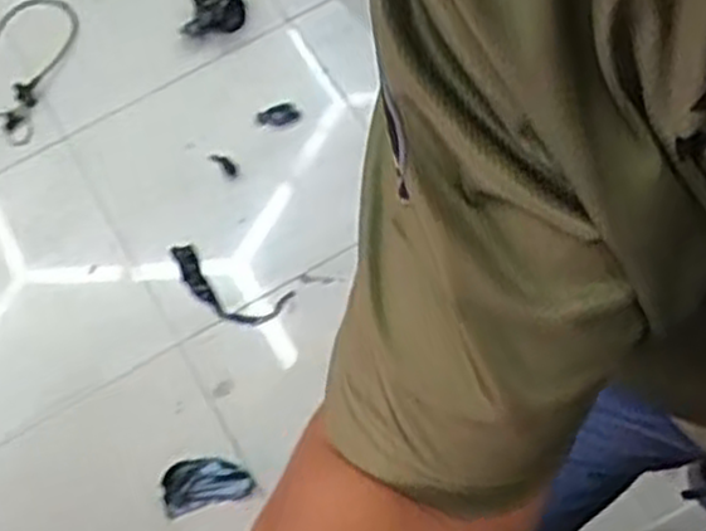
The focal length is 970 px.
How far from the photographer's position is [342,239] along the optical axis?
2024 millimetres

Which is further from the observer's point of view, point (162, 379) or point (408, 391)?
point (162, 379)

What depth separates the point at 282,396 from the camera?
1.987 meters

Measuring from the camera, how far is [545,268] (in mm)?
261

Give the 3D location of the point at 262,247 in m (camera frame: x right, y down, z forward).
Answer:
(-0.188, -0.038, 2.012)

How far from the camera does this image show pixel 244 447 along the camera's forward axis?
1963mm

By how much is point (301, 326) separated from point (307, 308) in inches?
1.54

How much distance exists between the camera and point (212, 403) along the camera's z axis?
1.967m

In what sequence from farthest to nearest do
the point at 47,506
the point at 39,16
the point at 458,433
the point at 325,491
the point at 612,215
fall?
the point at 39,16 > the point at 47,506 > the point at 325,491 > the point at 458,433 > the point at 612,215

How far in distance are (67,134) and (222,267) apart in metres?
0.513

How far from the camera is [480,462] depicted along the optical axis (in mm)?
294

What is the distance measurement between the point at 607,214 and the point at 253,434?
1.784 metres

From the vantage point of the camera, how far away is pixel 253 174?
86.25 inches

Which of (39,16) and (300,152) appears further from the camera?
(39,16)

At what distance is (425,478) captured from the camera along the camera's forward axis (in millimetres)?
305

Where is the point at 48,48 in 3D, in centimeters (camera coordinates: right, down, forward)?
(-80.8, -57.6, 255.7)

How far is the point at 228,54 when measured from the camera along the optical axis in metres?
2.247

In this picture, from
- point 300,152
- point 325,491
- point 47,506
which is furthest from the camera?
point 300,152

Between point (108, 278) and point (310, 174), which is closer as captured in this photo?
point (310, 174)

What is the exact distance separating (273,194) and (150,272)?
344mm

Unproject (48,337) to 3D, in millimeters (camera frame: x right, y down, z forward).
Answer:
(-674, 160, 2128)

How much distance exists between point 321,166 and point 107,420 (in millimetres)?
681

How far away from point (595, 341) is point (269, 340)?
175.3 cm
